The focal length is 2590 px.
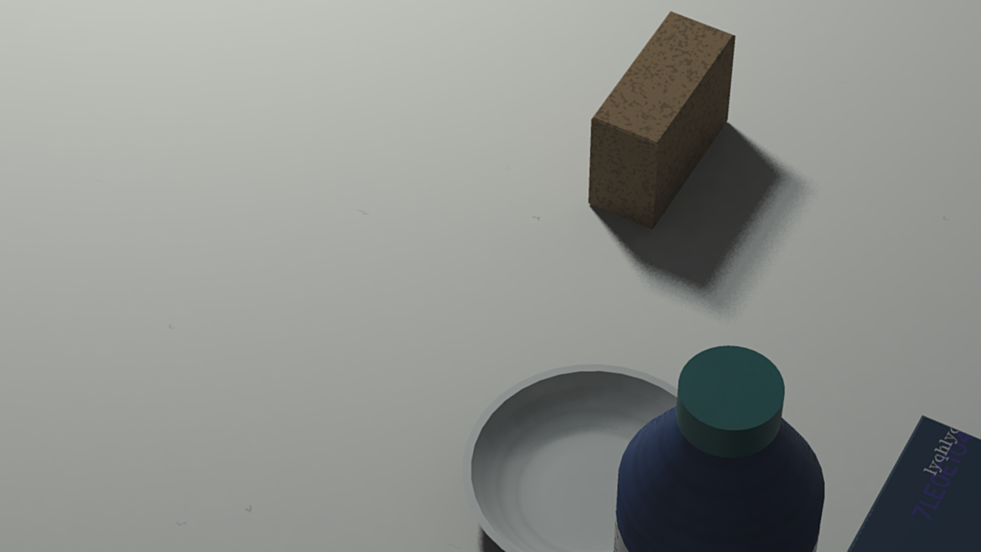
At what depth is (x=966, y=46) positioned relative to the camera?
3.380 feet

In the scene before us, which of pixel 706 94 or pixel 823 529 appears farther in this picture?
pixel 706 94

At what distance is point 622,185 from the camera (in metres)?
0.96

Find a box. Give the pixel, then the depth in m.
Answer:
(660, 119), 0.941 m

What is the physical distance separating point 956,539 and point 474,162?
14.91 inches

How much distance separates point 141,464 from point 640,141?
8.35 inches

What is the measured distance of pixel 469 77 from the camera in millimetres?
1021

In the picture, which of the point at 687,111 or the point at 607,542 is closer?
the point at 607,542

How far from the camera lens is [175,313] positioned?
0.94 meters

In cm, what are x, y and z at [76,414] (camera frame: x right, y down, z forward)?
(-14.6, 4.9, 91.6)

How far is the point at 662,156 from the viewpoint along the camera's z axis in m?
0.94

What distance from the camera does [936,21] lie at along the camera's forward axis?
3.410 feet

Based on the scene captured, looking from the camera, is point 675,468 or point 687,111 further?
point 687,111

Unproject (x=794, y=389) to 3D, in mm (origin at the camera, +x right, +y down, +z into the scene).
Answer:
(108, 40, 921)

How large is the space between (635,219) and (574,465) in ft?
0.38

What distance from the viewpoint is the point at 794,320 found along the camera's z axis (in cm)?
94.1

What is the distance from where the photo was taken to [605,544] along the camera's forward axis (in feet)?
2.87

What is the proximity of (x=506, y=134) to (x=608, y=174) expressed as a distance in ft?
0.19
